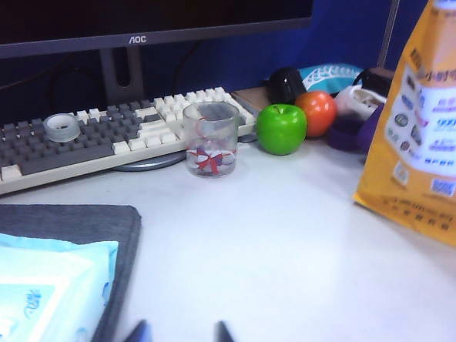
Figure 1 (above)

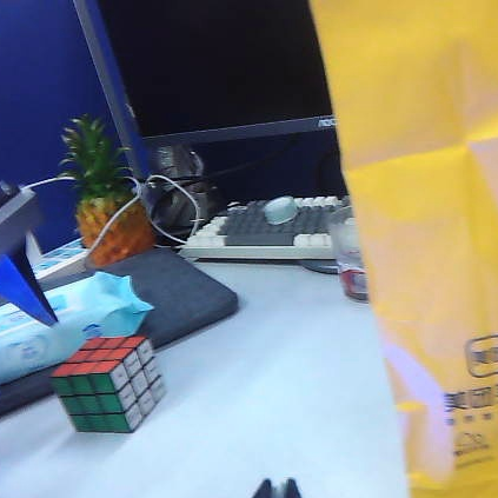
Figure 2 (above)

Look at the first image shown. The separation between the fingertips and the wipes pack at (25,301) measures 19.4 cm.
